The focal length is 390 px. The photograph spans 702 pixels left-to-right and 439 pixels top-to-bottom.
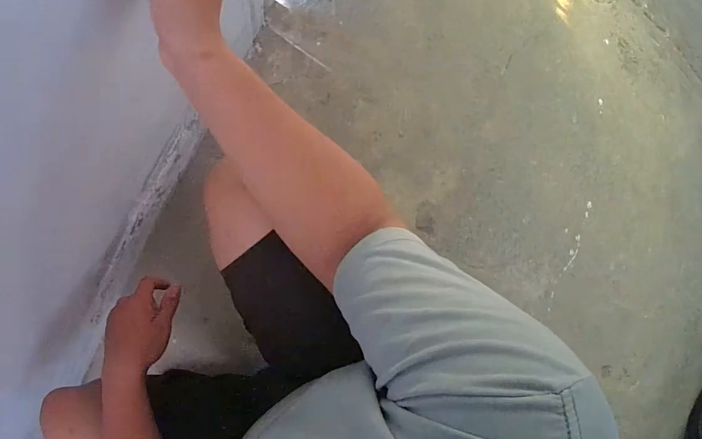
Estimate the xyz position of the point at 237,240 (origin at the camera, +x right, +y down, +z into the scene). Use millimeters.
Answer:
(-113, 22, 380)

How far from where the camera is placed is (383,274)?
27.7 cm

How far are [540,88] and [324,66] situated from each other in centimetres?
57.0

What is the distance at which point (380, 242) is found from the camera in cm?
30.7

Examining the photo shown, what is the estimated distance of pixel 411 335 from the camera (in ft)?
0.753

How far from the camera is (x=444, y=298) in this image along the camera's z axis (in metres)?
0.244

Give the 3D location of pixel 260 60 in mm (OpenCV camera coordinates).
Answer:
(-187, -339, 765)

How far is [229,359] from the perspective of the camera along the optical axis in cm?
72.7

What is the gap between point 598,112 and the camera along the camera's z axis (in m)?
0.923

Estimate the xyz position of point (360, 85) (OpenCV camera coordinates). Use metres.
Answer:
(0.025, -0.287, 0.805)

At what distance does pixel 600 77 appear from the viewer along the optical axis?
3.028 ft

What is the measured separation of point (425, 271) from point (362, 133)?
583 mm

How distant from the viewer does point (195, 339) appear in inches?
29.54

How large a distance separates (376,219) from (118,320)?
1.056 ft

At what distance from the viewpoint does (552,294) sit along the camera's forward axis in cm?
89.8

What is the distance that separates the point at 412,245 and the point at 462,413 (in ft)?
0.486
